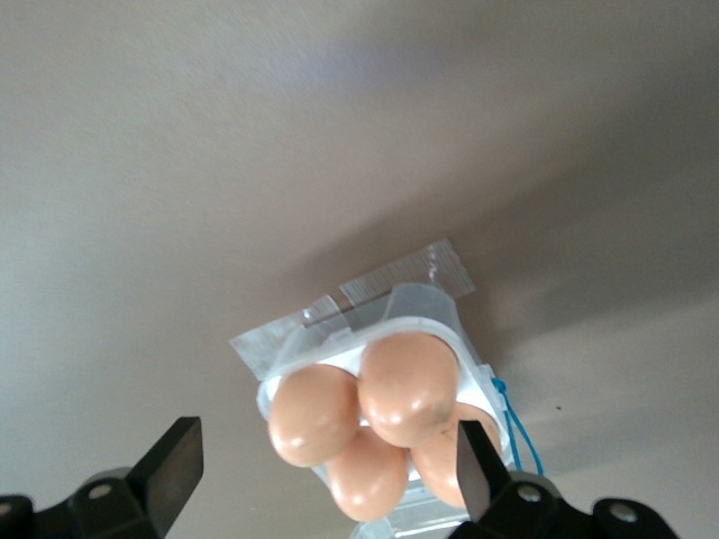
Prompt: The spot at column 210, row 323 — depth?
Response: About 0.235 m from the camera.

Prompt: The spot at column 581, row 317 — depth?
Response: About 0.200 m from the camera.

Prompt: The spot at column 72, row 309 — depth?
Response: About 0.245 m from the camera.

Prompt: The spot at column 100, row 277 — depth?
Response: About 0.231 m from the camera.

